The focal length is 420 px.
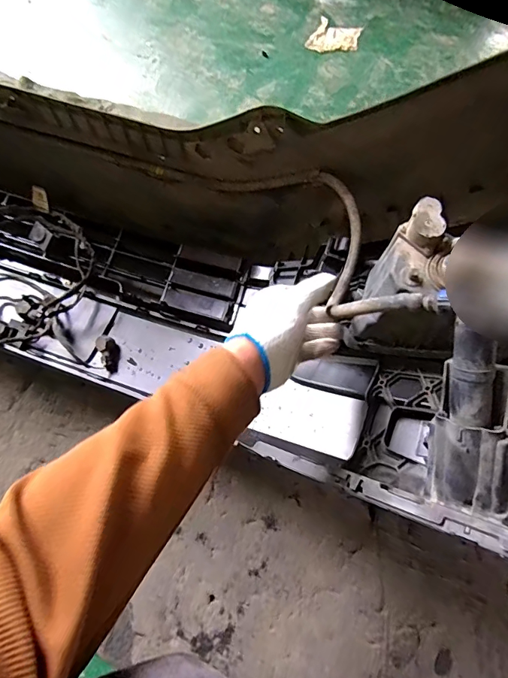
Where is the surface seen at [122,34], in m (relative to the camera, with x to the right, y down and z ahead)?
(-0.352, -0.818, 1.136)

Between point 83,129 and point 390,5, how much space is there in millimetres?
1009

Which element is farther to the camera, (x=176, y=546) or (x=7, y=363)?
(x=7, y=363)

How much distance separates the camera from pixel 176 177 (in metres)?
0.691

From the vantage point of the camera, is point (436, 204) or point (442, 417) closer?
point (442, 417)

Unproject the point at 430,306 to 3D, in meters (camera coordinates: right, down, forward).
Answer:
(0.151, -0.028, 0.363)

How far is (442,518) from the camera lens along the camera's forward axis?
14.69 inches

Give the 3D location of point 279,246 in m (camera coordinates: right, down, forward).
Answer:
(0.045, -0.162, 0.741)

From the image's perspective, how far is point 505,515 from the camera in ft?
1.174

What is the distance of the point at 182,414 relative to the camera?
345mm

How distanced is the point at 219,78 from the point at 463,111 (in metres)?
0.790

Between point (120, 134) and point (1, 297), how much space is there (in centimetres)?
37.2

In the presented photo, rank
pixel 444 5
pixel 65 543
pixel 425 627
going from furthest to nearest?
pixel 444 5 > pixel 425 627 > pixel 65 543

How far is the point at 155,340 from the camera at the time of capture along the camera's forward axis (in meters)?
0.748

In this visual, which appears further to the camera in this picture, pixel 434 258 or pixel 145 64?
pixel 145 64

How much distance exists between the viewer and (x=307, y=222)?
712mm

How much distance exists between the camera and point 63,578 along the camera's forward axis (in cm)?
26.1

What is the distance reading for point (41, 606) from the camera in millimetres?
252

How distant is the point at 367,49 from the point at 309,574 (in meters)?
1.225

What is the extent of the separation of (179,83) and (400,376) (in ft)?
3.063

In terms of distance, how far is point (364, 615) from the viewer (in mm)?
590

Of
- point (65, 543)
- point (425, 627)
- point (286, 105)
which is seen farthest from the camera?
point (286, 105)

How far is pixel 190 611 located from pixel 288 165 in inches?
25.17
